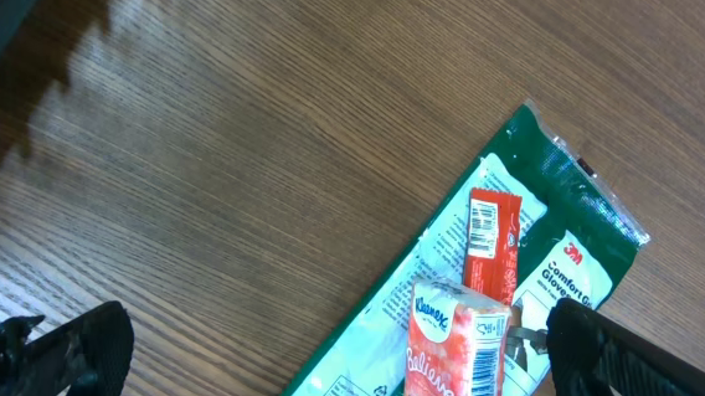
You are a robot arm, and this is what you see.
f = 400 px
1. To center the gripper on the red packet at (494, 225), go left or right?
Right.
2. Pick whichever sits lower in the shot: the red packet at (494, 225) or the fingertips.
The fingertips.
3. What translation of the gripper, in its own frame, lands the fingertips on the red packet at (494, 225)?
Right: 8.9 cm, then down: 5.3 cm, then forward: 12.8 cm.
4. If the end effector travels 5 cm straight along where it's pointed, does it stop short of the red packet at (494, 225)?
Yes.
